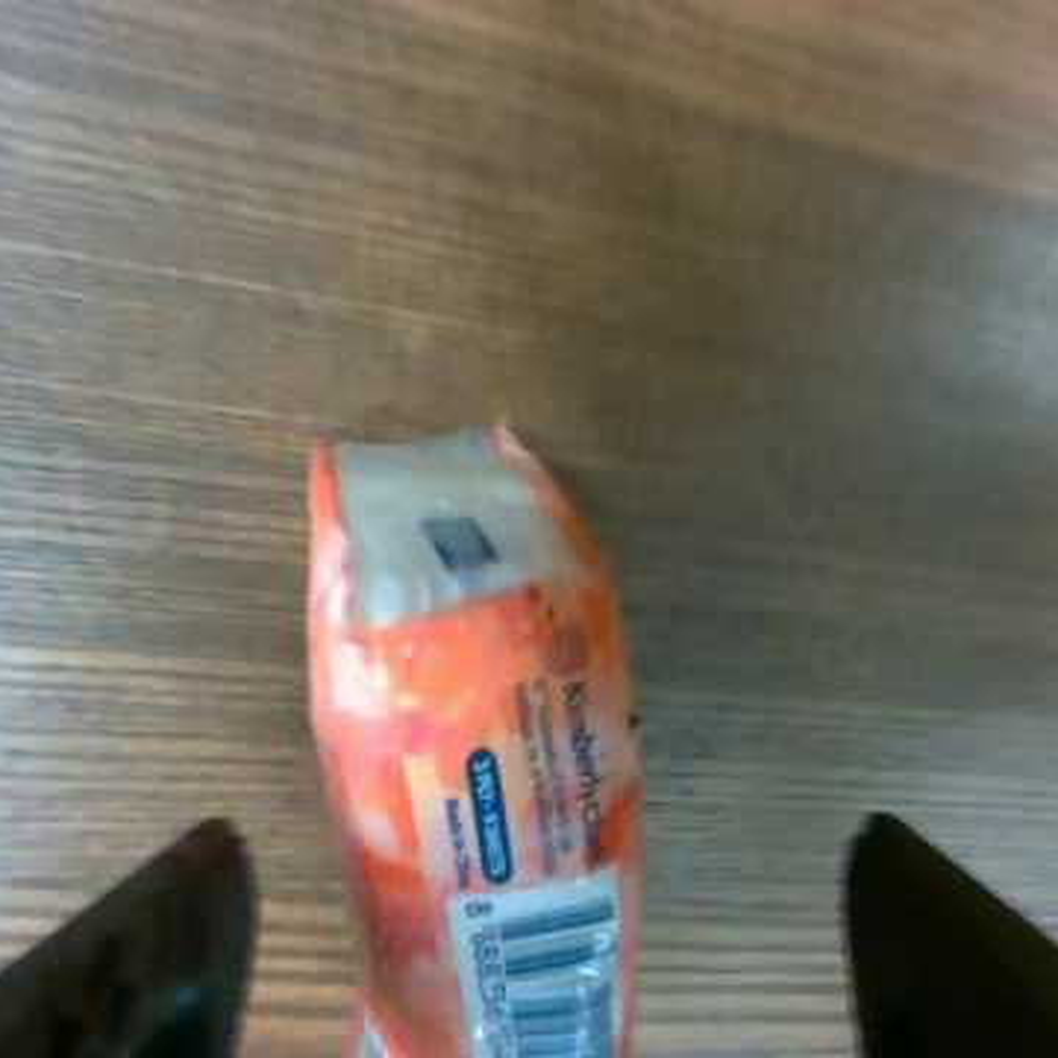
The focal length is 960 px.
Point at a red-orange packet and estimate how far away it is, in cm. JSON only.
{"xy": [471, 665], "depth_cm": 8.9}
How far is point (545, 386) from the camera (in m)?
0.123
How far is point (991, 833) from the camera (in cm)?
17.5
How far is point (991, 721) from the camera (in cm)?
16.4
